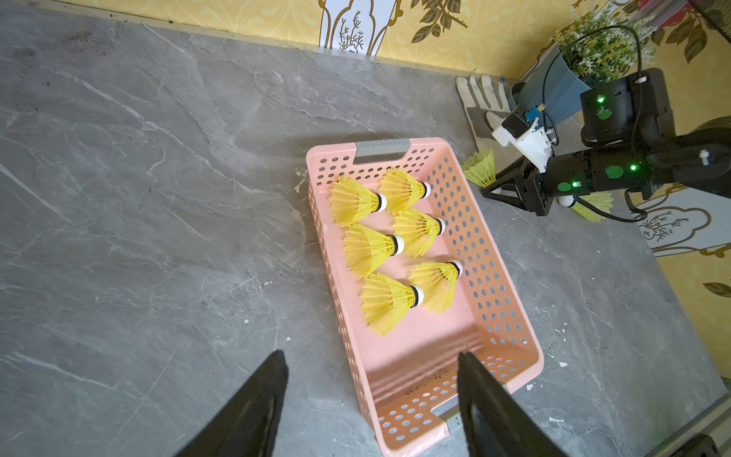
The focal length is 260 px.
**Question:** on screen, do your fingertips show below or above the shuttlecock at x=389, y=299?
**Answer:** below

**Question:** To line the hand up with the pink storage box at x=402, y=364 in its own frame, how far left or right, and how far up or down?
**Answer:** right 1.7 inches and down 8.1 inches

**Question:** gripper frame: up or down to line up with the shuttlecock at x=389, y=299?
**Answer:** down

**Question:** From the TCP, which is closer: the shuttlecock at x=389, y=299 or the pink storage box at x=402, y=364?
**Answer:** the shuttlecock

